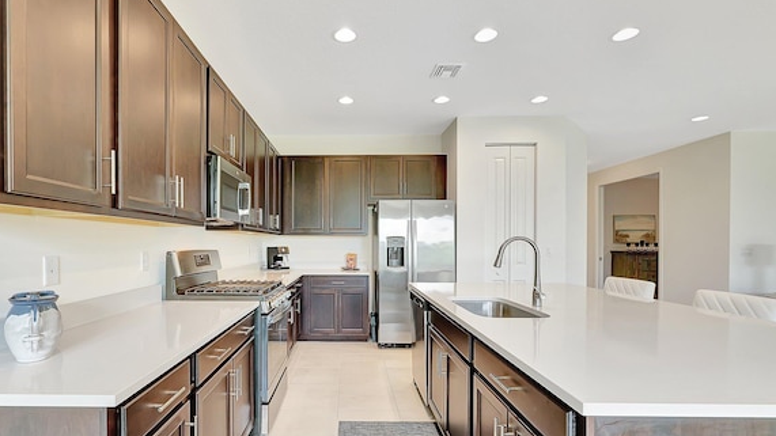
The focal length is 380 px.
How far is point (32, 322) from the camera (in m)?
1.13
